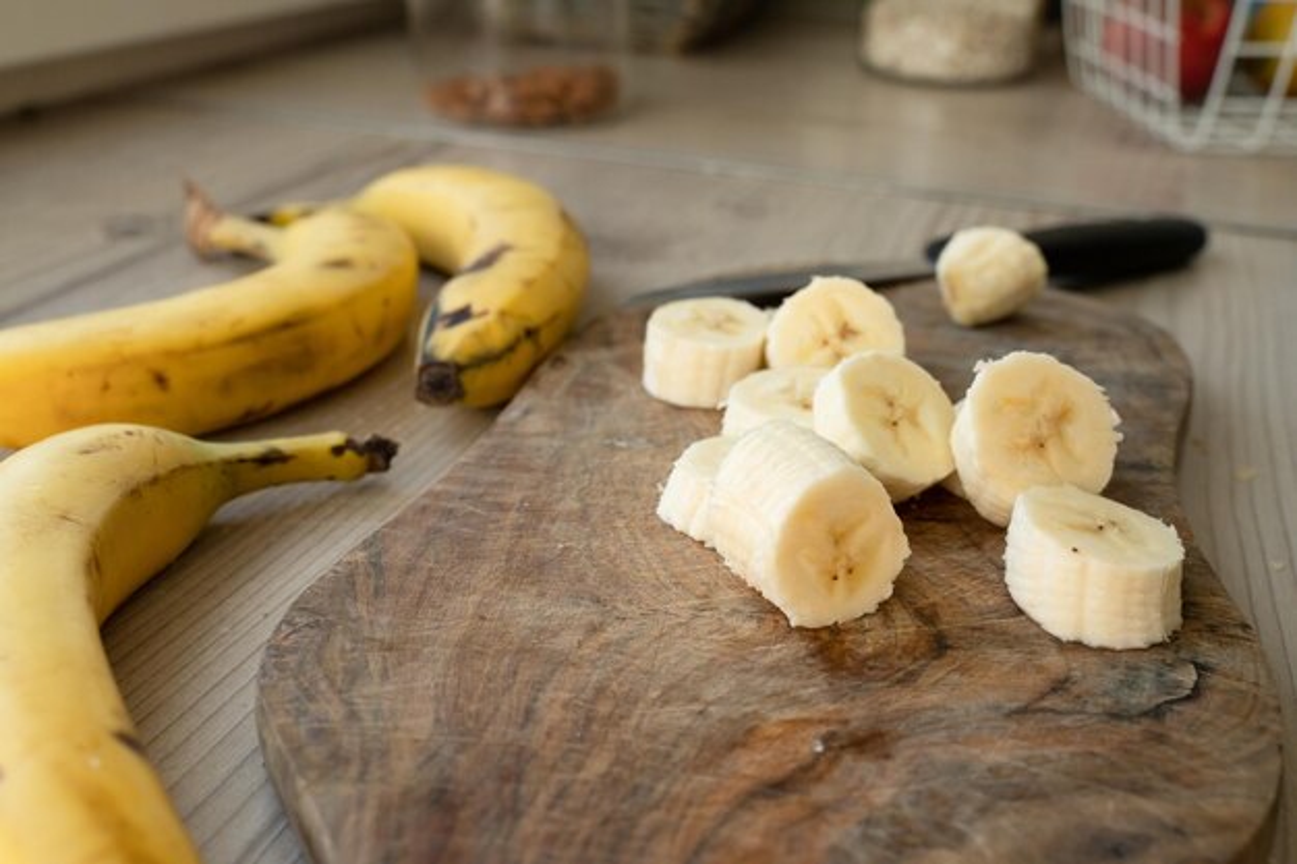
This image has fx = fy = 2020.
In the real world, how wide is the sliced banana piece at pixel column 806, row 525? 3.4 centimeters.
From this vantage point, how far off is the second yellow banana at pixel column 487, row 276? 52.5 centimeters.
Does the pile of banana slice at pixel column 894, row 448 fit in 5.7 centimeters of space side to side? No.
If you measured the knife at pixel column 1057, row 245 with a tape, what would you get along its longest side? 17.0 centimeters.
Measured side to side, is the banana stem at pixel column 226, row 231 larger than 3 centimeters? No.
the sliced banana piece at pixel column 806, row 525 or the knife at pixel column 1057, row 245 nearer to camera The sliced banana piece.
